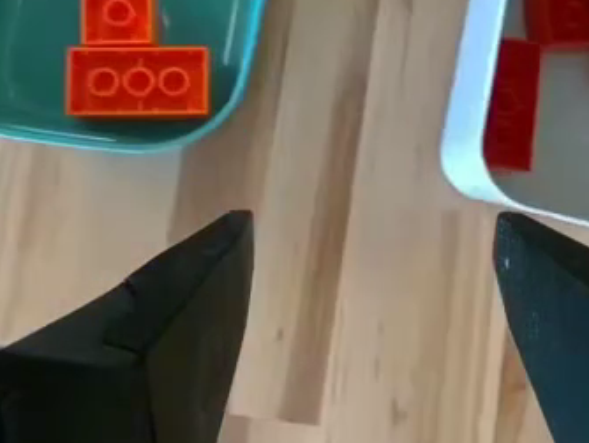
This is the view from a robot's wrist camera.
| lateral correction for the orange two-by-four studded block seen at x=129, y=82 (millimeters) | left 103 |
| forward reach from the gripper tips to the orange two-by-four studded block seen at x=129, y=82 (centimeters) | 16 |
